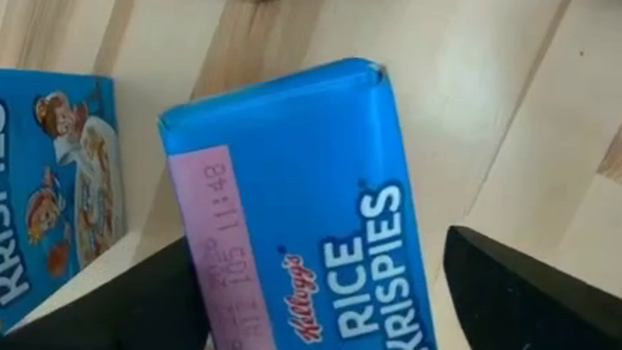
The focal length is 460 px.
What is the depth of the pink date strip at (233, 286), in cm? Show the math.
True span ~ 1.1 cm
Opposite edges: (204, 293), (259, 280)
Span in the image = sqrt((259 - 204)**2 + (293 - 280)**2) = 57 px
Distance = focal length * true span / span in the image = 460 * 1.1 / 57 = 8.9 cm
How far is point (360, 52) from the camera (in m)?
0.191
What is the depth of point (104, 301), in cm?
6.7
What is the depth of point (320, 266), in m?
0.083
